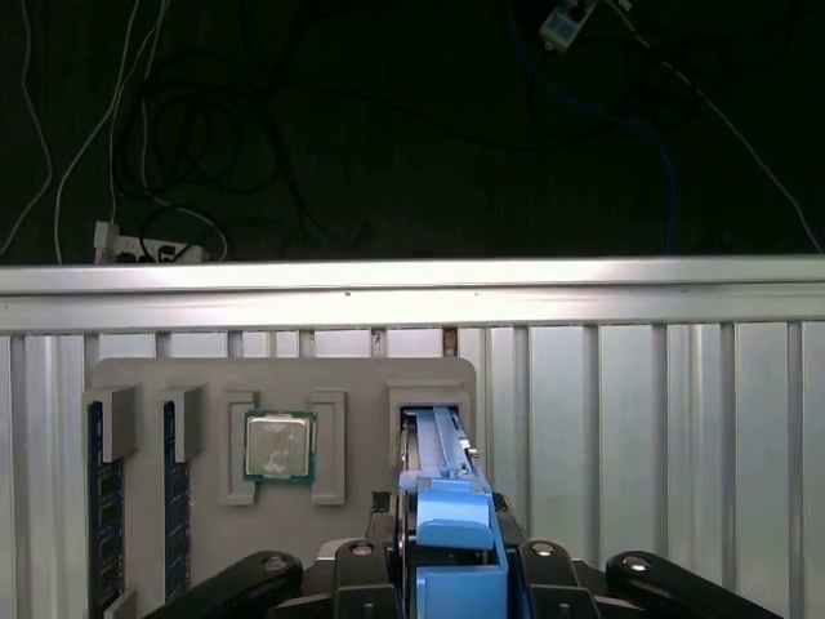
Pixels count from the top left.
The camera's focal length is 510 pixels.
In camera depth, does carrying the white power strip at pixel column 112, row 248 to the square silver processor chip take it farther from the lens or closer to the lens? closer
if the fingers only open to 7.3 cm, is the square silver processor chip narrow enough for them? Yes
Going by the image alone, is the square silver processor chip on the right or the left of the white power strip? right
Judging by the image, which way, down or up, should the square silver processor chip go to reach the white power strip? up
